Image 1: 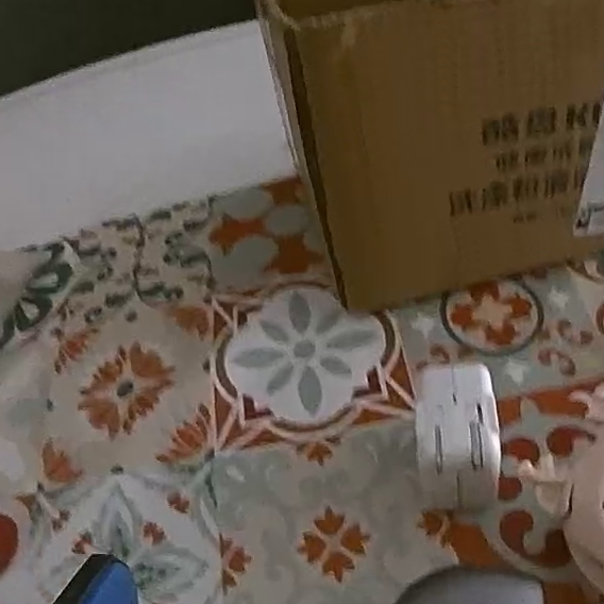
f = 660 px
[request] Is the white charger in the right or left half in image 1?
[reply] right
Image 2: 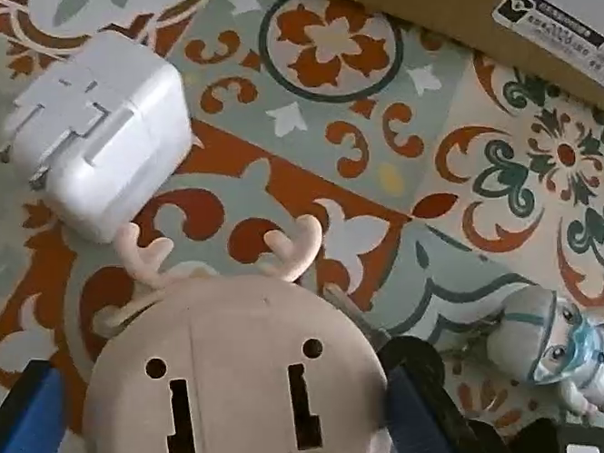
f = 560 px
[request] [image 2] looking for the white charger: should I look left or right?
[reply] left
